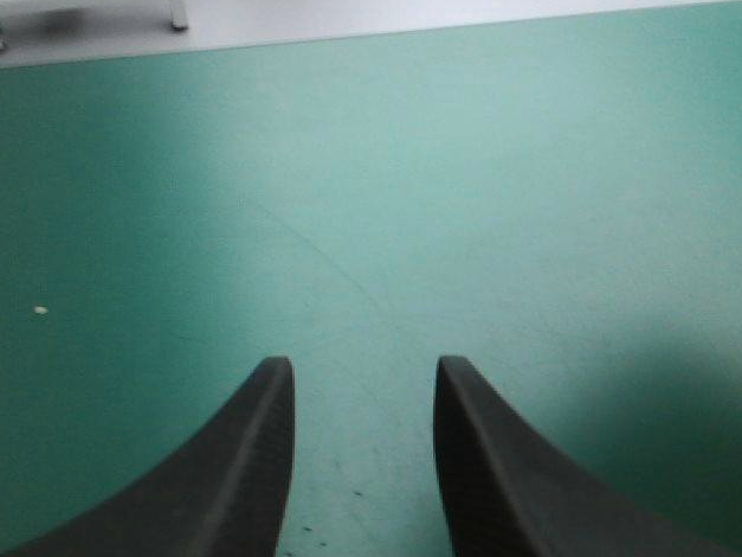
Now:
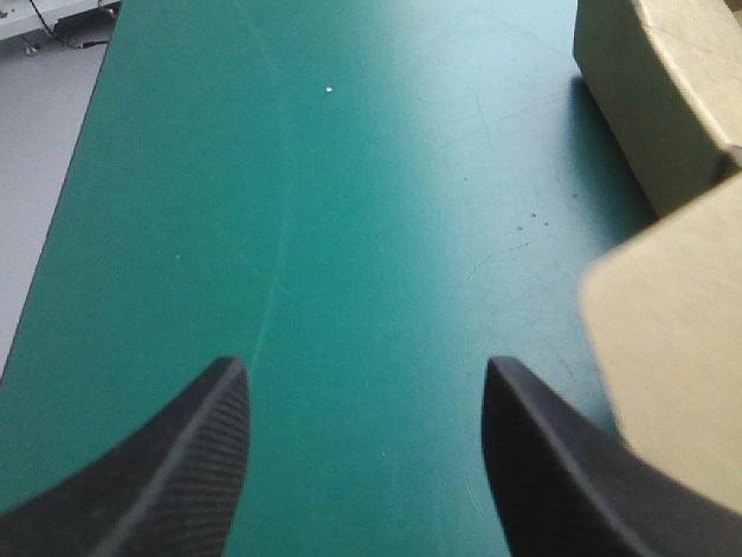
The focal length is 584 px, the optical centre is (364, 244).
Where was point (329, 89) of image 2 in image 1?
[42, 309]
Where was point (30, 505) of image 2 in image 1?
on the gripper
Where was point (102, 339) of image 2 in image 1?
out of view
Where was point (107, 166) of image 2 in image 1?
out of view
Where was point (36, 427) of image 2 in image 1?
out of view
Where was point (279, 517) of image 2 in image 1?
out of view
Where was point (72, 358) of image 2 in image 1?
out of view
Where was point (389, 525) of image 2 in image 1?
out of view
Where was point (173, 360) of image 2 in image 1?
out of view
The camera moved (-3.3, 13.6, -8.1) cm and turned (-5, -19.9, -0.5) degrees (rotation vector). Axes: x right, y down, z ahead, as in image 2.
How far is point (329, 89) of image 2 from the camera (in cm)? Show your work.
In image 1: (42, 309)
Lens distortion: small
Without the rotation = (42, 309) rotated by (5, 19.9, 0.5) degrees = (273, 251)
Shift in y = 251 - 89 = 162 px
Pixels from centre = 251 - 244 = 7 px
Depth = (focal length * move down - pixels from centre * move ahead) / shift = (584 * 13.6 - 7 * (-8.1)) / 162 = (7942.4 - (-56.7)) / 162 = 7999.1 / 162 = 49.4 cm
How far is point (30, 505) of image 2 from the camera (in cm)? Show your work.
In image 1: it moves with the camera, so can't triangulate
Depth ~ 6.7 cm
